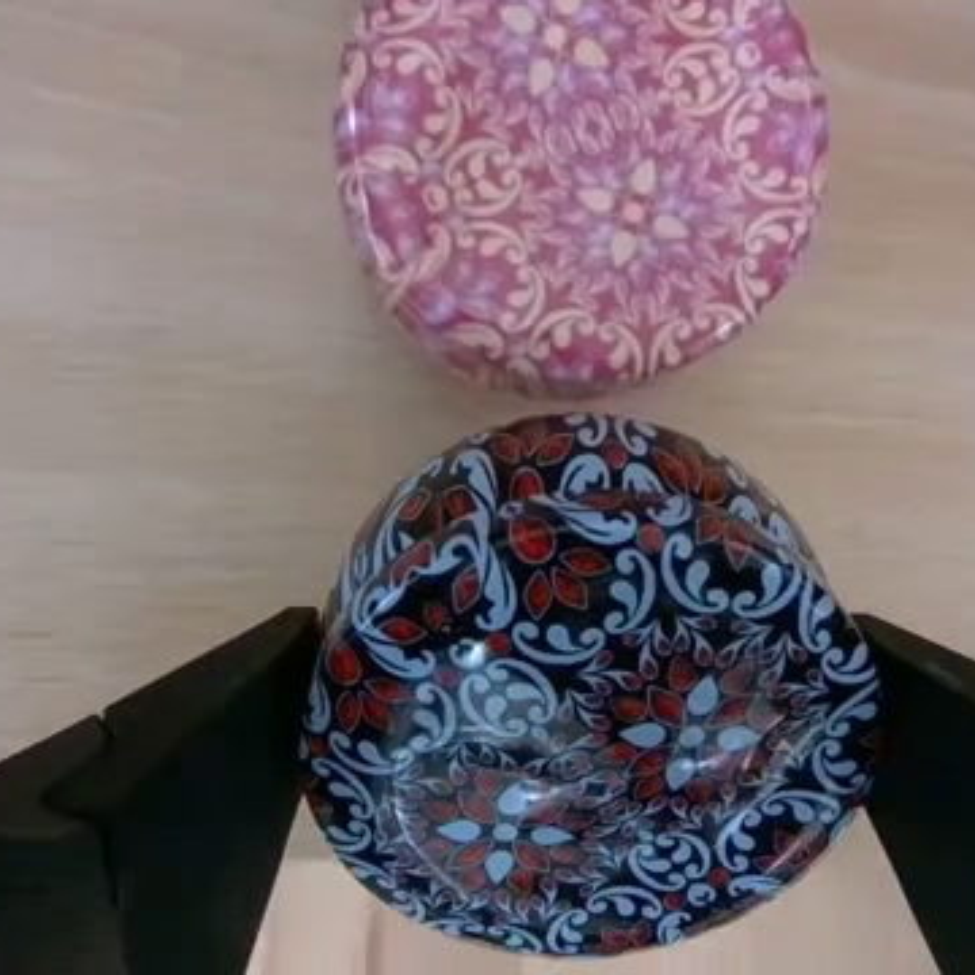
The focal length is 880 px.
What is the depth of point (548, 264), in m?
0.10
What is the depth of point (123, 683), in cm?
13.8
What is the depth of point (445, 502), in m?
0.09
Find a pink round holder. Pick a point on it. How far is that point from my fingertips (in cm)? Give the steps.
Where the fingertips would meet: pixel (573, 650), depth: about 11.0 cm
Pink round holder: pixel (583, 136), depth: about 10.6 cm
Forward = object depth - fingertip depth = 10.6 - 11.0 = -0.4 cm
Right of the fingertips: about 0.1 cm
Down from the fingertips: about -6.3 cm
Straight-line distance = sqrt(forward^2 + right^2 + down^2) = sqrt((-0.4)^2 + 0.1^2 + (-6.3)^2) = 6.3 cm
